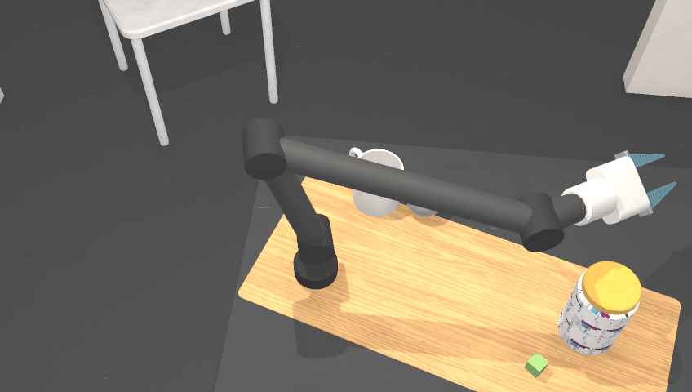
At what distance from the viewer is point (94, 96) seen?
2.441m

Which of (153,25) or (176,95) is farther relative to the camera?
(176,95)

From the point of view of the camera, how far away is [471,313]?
3.759ft

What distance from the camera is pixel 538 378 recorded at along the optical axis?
3.556ft

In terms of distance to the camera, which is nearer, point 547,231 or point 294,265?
point 547,231

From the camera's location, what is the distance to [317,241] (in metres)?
1.077

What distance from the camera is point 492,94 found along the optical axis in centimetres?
247.3

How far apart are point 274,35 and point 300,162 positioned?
5.926 ft

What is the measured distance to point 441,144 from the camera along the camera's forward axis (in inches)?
92.04

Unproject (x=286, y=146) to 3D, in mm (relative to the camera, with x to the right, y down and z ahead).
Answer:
(-73, -61, 915)

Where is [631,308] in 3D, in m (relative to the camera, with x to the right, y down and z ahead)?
(0.384, 0.151, 1.000)

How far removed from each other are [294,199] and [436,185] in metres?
0.192

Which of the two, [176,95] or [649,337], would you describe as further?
[176,95]

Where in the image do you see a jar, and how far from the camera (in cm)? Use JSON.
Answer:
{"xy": [600, 307], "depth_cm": 100.4}

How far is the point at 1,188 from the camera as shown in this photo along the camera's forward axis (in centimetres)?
221.2

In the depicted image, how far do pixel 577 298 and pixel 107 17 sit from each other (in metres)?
1.822

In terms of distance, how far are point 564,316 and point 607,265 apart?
10.9cm

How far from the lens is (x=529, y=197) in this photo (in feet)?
3.131
